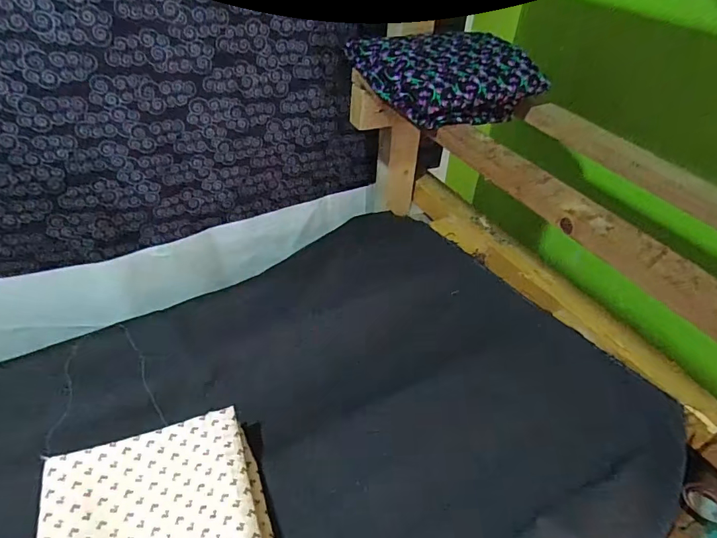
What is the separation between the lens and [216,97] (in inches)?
24.64

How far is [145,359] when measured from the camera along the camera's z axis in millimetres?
513

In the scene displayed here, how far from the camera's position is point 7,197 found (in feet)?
1.880

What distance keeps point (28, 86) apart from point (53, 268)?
26.6cm

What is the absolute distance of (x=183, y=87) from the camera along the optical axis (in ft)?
1.955

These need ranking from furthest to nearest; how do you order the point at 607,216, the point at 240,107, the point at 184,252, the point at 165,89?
the point at 184,252
the point at 240,107
the point at 165,89
the point at 607,216

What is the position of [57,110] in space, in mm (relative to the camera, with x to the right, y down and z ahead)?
(-357, -187, 538)

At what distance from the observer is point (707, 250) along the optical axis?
25.22 inches

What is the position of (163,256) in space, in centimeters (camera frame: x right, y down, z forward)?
(-31.0, -1.9, 71.9)

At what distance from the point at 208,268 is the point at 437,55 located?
0.502m

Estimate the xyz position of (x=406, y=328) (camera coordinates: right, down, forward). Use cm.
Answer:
(5.8, 7.3, 55.4)

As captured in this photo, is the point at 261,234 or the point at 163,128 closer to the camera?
the point at 163,128

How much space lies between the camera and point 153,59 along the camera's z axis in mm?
558

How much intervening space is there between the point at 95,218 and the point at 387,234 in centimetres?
42.2

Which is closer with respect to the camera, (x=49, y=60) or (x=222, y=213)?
(x=49, y=60)

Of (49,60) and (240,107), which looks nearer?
(49,60)

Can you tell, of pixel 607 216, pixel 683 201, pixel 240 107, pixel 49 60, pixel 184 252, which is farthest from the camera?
pixel 184 252

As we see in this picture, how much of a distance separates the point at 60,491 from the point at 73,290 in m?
0.414

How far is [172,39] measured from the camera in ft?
1.826

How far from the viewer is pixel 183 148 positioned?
2.115 feet

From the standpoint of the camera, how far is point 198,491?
0.387 m

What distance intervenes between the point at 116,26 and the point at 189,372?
403 mm

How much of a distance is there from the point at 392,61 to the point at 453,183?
0.555 m
